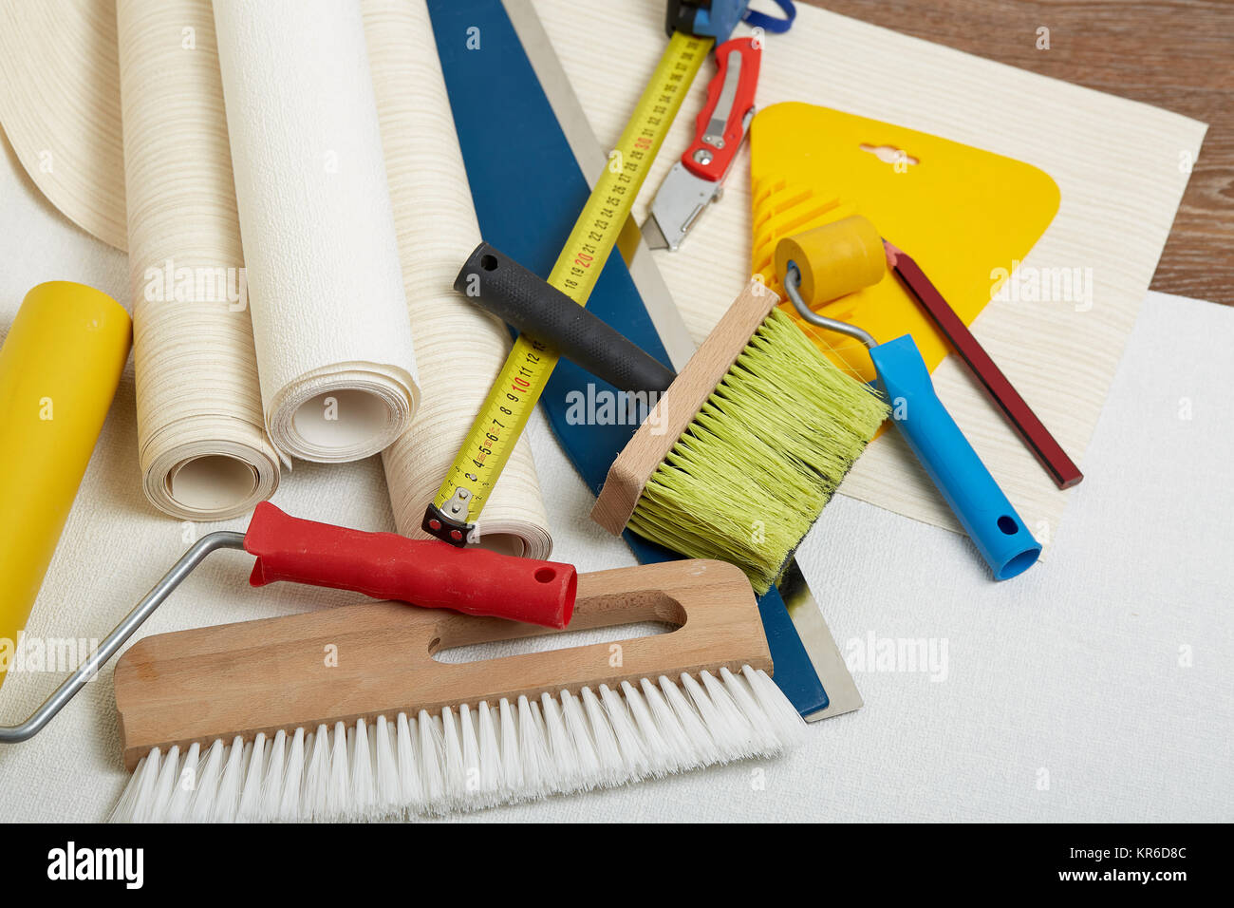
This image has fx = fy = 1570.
Checking the green bristle brush at pixel 706,422 against the utility knife, the farther from the camera turns out to be the utility knife.
The estimated depth of the yellow roller sleeve at pixel 834,258 from the camera is 1.067 metres.
Straight-line distance, the utility knife at pixel 707,147 to the white bristle brush at pixel 442,734: 0.485 metres.
The white bristle brush at pixel 442,734 appears at a camera distance of 0.929 metres.
In camera coordinates, the tape measure has a depth of 1.053 metres.
Point 21,51 lies at a distance from the yellow roller sleeve at pixel 834,258 of about 0.613 metres.
